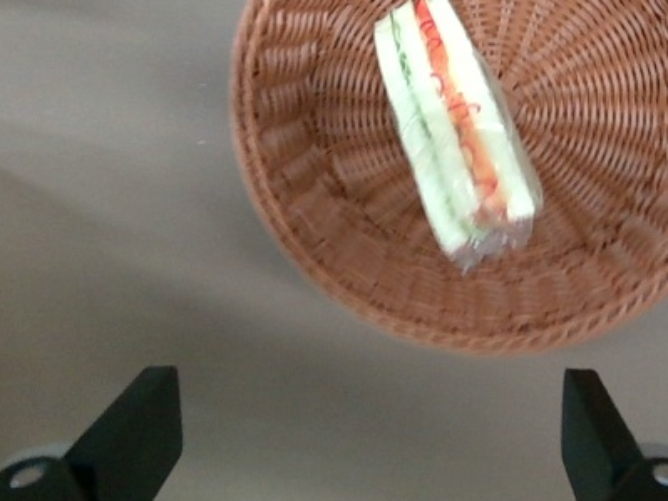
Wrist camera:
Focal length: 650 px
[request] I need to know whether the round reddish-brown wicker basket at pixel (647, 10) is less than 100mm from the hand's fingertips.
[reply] no
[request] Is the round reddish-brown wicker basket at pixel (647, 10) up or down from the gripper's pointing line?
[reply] up
